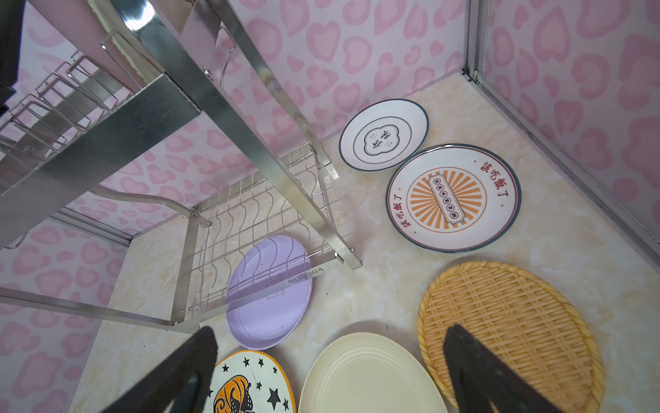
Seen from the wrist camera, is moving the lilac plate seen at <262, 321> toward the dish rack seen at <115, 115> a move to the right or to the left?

Left

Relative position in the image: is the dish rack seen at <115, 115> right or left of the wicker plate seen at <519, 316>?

Left

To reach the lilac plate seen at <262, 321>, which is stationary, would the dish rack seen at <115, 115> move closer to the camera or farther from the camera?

Farther

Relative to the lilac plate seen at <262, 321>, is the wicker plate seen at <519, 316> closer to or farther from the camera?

Closer

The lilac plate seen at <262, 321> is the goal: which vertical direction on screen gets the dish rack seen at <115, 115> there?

Down

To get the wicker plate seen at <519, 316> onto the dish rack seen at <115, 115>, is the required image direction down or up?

Up

